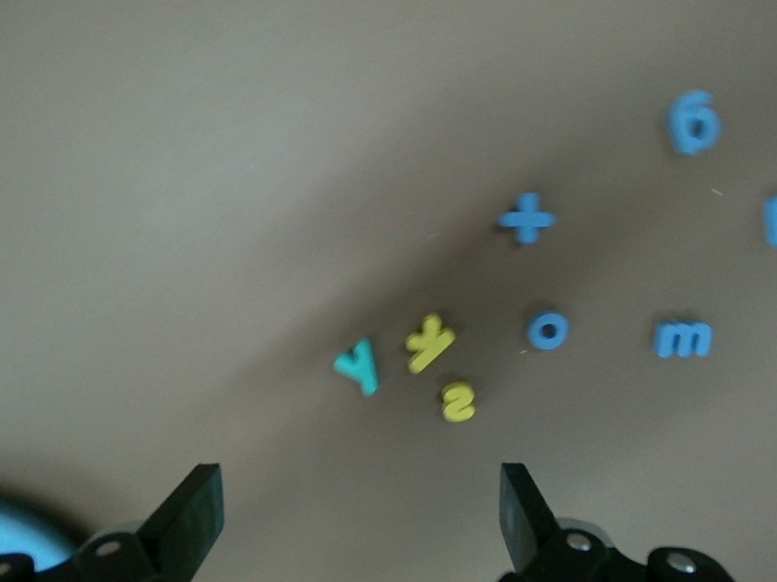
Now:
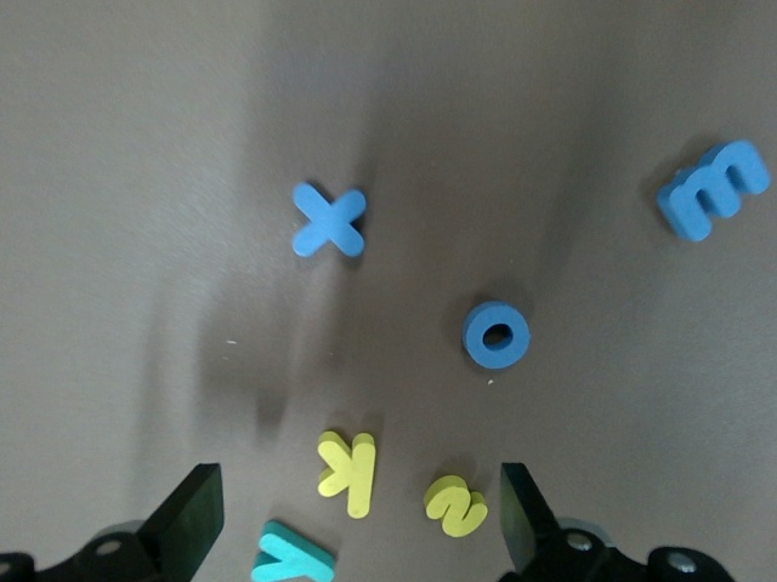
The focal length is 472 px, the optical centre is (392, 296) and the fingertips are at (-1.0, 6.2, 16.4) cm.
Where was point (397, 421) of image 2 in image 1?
[468, 336]
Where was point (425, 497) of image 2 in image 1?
[445, 387]
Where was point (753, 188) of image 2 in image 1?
[698, 351]
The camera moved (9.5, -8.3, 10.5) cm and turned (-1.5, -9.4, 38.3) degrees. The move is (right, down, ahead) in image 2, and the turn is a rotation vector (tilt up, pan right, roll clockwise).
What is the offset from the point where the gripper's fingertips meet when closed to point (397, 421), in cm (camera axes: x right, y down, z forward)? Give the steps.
In image 1: (468, 336)
Lens distortion: small
Without the rotation = (468, 336) rotated by (1.5, 9.4, -38.3) degrees = (549, 242)
Parallax in y = 242 - 421 = -179 px
Pixels from centre = 242 - 296 = -54 px
Depth = (focal length * move down - pixels from centre * move ahead) / parallax = (472 * (-8.3) - (-54) * 10.5) / (-179) = (-3917.6 - (-567)) / (-179) = -3350.6 / (-179) = 18.7 cm
Right of the camera = (x - centre x) * depth / focal length = (397 - 392) * 18.7 / 472 = 0.2 cm
Down from the camera = (y - centre y) * depth / focal length = (421 - 296) * 18.7 / 472 = 5.0 cm
Offset = (right, down, depth) - fingertips = (0.2, 5.0, 18.7) - (-1.0, 6.2, 16.4) = (1.2, -1.2, 2.3) cm
Between the fingers? no
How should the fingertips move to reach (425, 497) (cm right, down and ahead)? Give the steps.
In image 1: (445, 387)
Lens distortion: small
Without the rotation = (445, 387) rotated by (1.5, 9.4, -38.3) degrees = (563, 299)
Parallax in y = 299 - 497 = -198 px
Pixels from centre = 299 - 296 = 3 px
Depth = (focal length * move down - pixels from centre * move ahead) / parallax = (472 * (-8.3) - 3 * 10.5) / (-198) = (-3917.6 - 31.5) / (-198) = -3949.1 / (-198) = 19.9 cm
Right of the camera = (x - centre x) * depth / focal length = (425 - 392) * 19.9 / 472 = 1.4 cm
Down from the camera = (y - centre y) * depth / focal length = (497 - 296) * 19.9 / 472 = 8.5 cm
Offset = (right, down, depth) - fingertips = (1.4, 8.5, 19.9) - (-1.0, 6.2, 16.4) = (2.4, 2.3, 3.5) cm
Between the fingers? no
